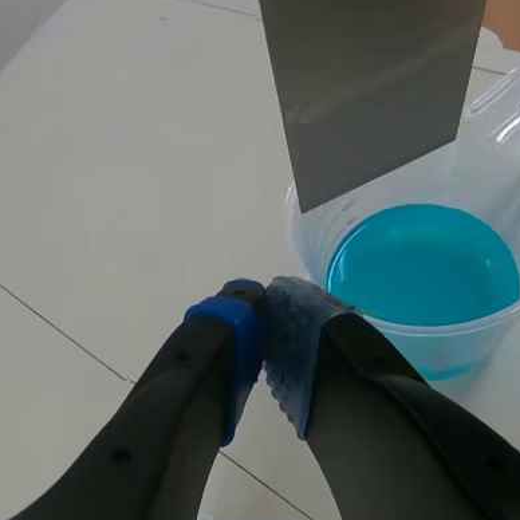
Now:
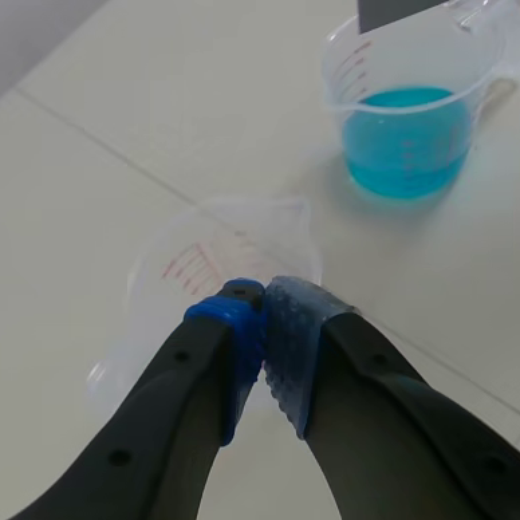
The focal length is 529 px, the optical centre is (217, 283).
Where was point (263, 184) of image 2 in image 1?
hidden
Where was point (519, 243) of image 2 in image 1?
out of view
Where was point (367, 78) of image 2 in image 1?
[355, 208]
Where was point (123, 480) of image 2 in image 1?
on the gripper
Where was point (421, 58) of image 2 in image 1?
[430, 177]
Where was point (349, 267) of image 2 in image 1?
hidden
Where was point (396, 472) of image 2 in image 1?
on the gripper
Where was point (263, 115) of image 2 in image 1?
[213, 239]
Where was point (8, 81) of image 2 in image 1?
out of view
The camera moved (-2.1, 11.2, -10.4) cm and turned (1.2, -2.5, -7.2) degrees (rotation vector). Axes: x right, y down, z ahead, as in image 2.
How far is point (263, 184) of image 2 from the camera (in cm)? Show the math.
In image 1: hidden, so can't triangulate
Estimated depth ≈ 37.4 cm
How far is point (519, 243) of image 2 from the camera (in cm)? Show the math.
In image 1: out of view, so can't triangulate
Estimated depth ≈ 29.6 cm
